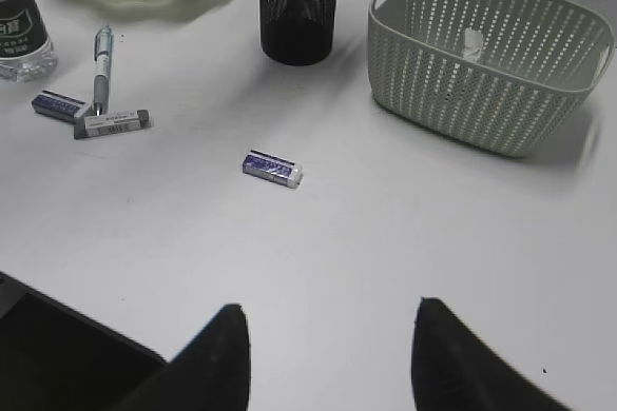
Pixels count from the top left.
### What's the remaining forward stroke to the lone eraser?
31.9 centimetres

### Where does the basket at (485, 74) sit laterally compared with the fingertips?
12.6 centimetres to the right

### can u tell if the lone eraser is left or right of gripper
left

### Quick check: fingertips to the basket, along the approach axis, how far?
32.4 centimetres

